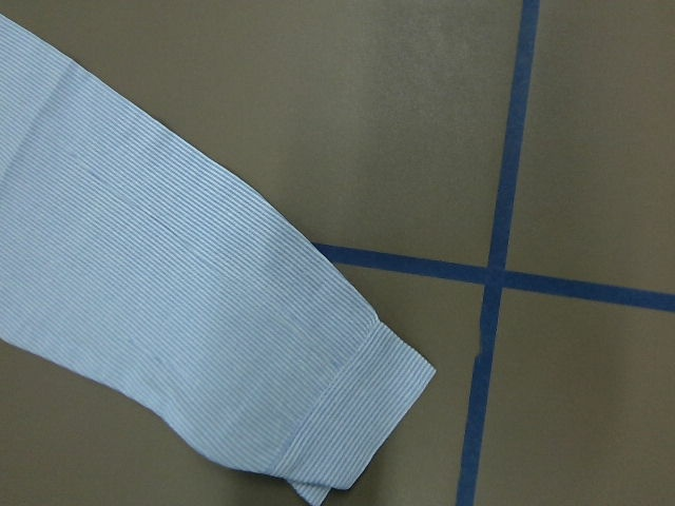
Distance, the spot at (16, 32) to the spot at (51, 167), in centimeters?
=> About 9.9 centimeters
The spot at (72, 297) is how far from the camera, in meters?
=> About 0.299 meters
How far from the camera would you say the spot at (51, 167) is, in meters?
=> About 0.309 meters
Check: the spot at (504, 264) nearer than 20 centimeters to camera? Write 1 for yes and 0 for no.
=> 0
